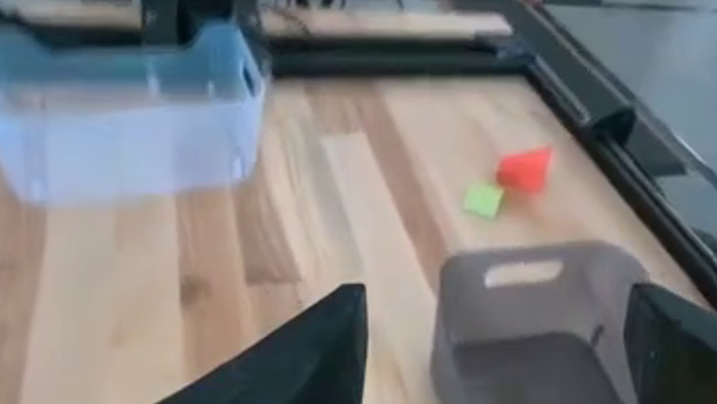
In the comparison between the spot at (668, 142) and the spot at (641, 34), the closer to the camera is the spot at (668, 142).
Between the spot at (223, 302) and the spot at (485, 160), the lens is nearest to the spot at (223, 302).
The direct distance between the spot at (485, 160) and the spot at (404, 243) works out to 152 mm.
From the viewpoint of this photo, the spot at (615, 66) is 2745 mm away.
Seen from the camera, the spot at (404, 243) lies at a depth of 509 mm.
The depth at the spot at (225, 259) is 478 mm.
The spot at (615, 66) lies at a distance from the spot at (223, 302) of about 2701 mm.
